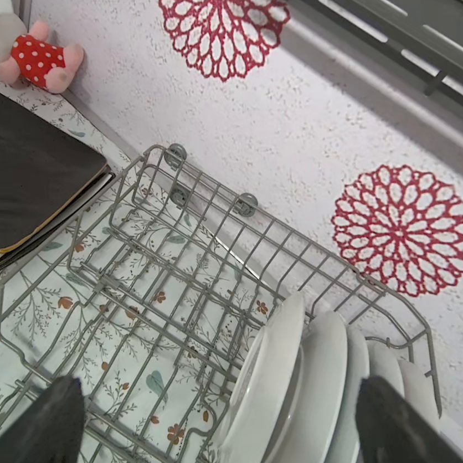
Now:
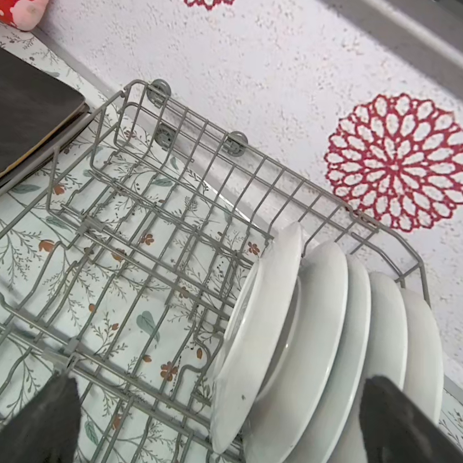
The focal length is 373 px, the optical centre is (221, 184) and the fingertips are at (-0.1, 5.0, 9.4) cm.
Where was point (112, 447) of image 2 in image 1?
out of view
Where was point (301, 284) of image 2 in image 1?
[304, 352]
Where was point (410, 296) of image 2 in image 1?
[410, 366]
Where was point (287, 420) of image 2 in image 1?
out of view
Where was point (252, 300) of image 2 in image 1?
[257, 369]
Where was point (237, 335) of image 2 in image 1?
[242, 404]
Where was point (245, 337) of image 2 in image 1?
[249, 405]
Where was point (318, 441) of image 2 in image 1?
out of view
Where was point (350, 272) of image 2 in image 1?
[350, 344]
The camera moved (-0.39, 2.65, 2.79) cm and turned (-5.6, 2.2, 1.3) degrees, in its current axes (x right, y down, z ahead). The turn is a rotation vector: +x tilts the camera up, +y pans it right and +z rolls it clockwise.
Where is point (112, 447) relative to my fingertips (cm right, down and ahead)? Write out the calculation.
In image 1: out of view, so can't triangulate
Depth by eye ≈ 29.2 cm
Right of the camera ≈ -8.5 cm
Down from the camera ≈ 19.3 cm
Offset = (right, down, depth) - fingertips = (-8.5, 19.3, 29.2) - (-0.1, 5.0, 9.4) = (-8.4, 14.3, 19.8) cm
Between the fingers? no
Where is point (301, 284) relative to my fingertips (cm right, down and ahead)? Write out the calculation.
In image 1: (304, 352)
Lens distortion: small, but non-square pixels can throw off triangulation
Depth by eye ≈ 29.1 cm
Right of the camera ≈ 6.2 cm
Down from the camera ≈ 7.3 cm
Offset = (right, down, depth) - fingertips = (6.2, 7.3, 29.1) - (-0.1, 5.0, 9.4) = (6.3, 2.3, 19.7) cm
Between the fingers? no
